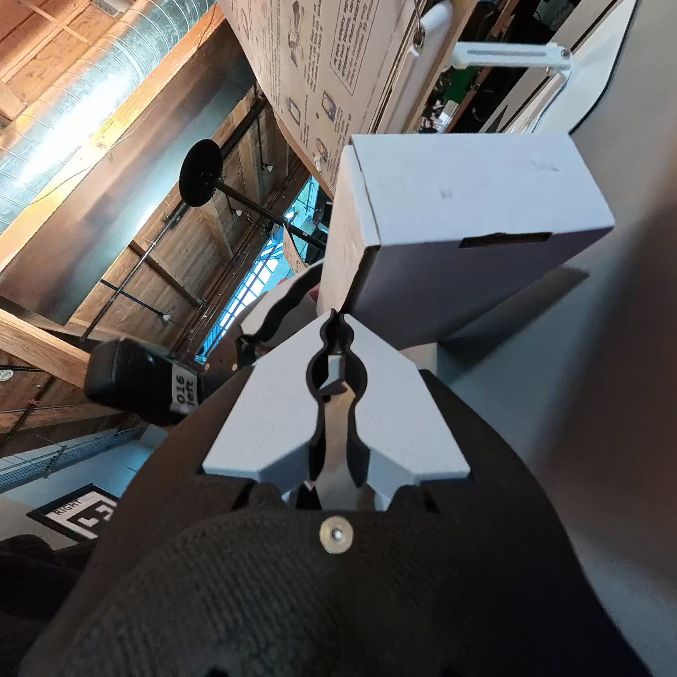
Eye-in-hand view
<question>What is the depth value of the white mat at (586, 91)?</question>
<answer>0.236 m</answer>
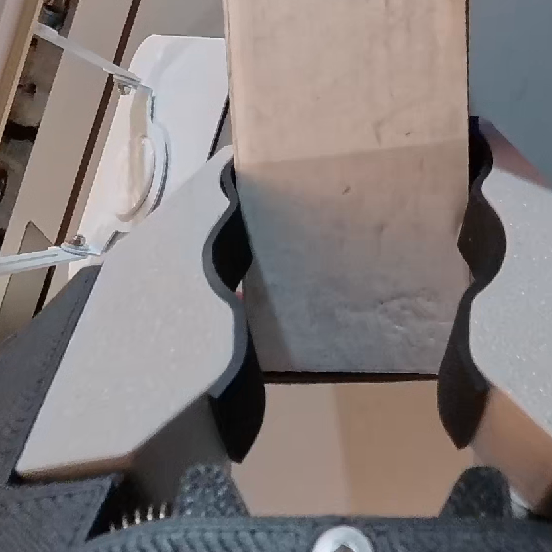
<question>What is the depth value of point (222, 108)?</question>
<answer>0.345 m</answer>
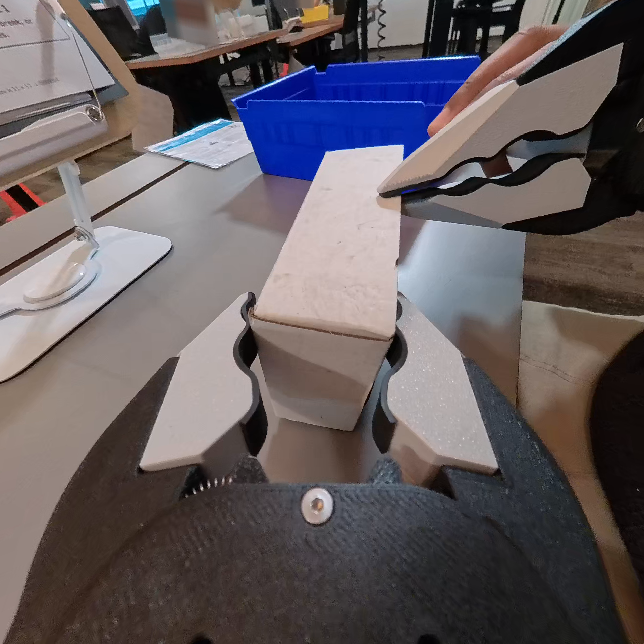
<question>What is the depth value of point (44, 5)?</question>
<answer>0.215 m</answer>
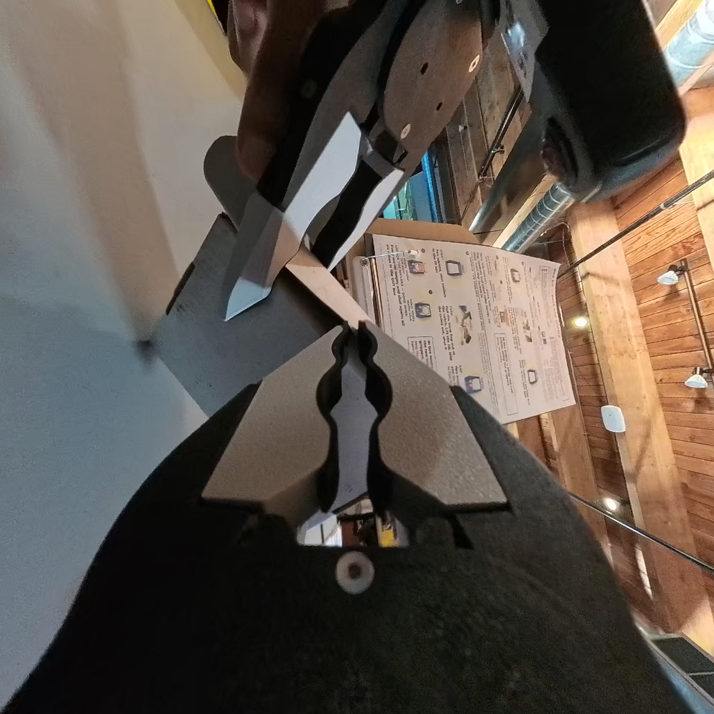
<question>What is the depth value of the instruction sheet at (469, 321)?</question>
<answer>0.479 m</answer>
